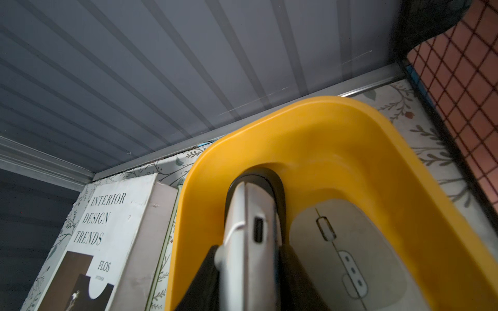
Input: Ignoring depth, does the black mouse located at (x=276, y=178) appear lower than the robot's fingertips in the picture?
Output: No.
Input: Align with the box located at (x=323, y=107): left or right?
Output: For the box located at (x=323, y=107), it's right.
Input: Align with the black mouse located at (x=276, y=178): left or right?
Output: For the black mouse located at (x=276, y=178), it's right.
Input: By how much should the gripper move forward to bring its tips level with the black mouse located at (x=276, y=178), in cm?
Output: Around 7.8 centimeters to go.
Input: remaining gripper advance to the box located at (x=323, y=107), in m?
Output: 0.070 meters more.
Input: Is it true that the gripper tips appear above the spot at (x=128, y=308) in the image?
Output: Yes.
